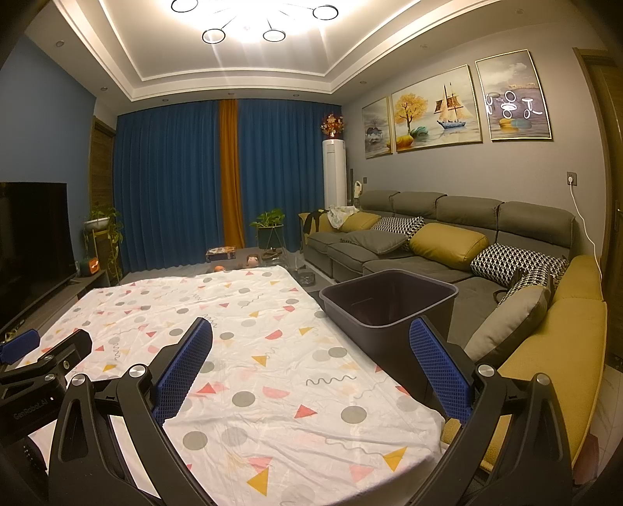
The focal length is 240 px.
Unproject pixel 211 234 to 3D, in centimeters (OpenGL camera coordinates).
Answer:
(-142.1, 28.1, -326.4)

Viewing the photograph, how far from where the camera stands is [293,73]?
104.43 inches

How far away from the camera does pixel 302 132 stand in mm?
3438

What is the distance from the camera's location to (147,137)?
2589 millimetres

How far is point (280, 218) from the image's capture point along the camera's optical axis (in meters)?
1.726

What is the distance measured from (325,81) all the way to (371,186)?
1775mm

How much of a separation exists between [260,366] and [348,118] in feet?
12.969

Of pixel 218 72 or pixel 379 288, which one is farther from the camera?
pixel 218 72

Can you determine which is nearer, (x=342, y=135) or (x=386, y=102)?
(x=386, y=102)

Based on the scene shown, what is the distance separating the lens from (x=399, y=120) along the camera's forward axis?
2.418m

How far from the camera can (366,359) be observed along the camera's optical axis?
35.8 centimetres

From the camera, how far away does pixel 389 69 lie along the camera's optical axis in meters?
2.139

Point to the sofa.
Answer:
[415, 266]

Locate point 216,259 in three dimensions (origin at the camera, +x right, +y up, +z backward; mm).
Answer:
(-791, -43, -1931)

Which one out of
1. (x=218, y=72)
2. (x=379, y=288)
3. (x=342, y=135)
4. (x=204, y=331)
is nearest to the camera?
(x=204, y=331)

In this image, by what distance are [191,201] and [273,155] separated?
4.501ft

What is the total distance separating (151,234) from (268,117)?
8.061ft

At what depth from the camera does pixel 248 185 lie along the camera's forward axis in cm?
333.3
